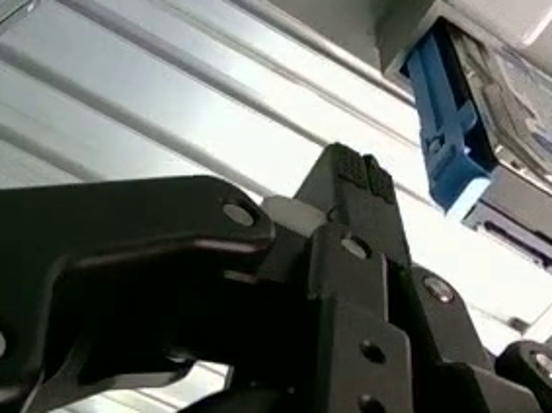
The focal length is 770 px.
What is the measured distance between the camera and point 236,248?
0.108 metres

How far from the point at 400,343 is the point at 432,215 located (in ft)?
0.991

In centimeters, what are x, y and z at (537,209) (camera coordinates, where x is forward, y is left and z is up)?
(21.4, -7.3, -0.1)

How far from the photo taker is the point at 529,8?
19.7 centimetres

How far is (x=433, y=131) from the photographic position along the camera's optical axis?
0.796 feet

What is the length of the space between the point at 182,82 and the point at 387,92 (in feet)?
0.316

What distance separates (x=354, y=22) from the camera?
344 millimetres

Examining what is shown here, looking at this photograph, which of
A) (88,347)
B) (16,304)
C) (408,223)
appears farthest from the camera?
(408,223)

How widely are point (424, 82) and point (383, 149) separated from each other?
0.101m

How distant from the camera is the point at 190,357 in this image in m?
0.109

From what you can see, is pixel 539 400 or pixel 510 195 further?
pixel 510 195

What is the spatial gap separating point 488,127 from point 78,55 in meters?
0.214

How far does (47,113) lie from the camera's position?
0.381m

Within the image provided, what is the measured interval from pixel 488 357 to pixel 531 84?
21.2 cm

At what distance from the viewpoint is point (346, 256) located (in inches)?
4.71

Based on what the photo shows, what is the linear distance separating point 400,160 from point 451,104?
0.136 metres

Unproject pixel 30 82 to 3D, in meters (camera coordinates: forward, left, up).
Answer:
(0.374, 0.116, 0.058)

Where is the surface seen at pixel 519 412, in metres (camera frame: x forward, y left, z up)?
(0.095, -0.031, -0.026)

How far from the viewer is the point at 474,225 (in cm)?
21.9

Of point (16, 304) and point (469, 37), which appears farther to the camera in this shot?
point (469, 37)

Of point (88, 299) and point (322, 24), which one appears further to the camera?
point (322, 24)

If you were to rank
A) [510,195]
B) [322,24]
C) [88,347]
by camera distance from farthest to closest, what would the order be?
[322,24], [510,195], [88,347]

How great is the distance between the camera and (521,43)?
20.3 centimetres
